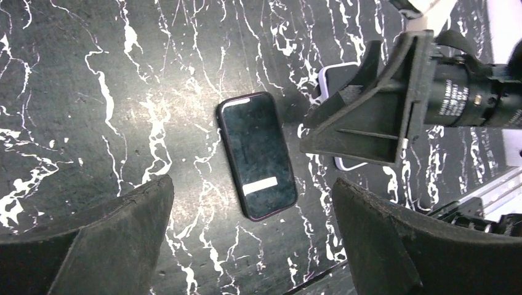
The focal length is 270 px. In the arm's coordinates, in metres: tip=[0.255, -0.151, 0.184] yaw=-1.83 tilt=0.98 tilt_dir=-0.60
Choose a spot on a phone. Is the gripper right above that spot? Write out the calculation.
Phone: pixel (247, 113)
Spot straight below the gripper: (187, 169)
Gap right in the picture ≈ 0.069 m
Gap up in the picture ≈ 0.067 m
Picture right, in the arm's axes = (cos(yaw), sin(yaw)) = (cos(-1.83), sin(-1.83)) = (-0.256, -0.967)
Picture up, in the arm's axes = (-sin(yaw), cos(yaw)) = (0.967, -0.256)
Move = gap right × picture right + gap up × picture up = 0.069 × (-0.256, -0.967) + 0.067 × (0.967, -0.256) = (0.047, -0.084) m
Target = tip + move = (0.255, -0.151) + (0.047, -0.084) = (0.302, -0.235) m
Length of the move = √(0.047² + (-0.084)²) = 0.096 m
Lined up (within 0.02 m)? 0.096 ≥ 0.02, so no
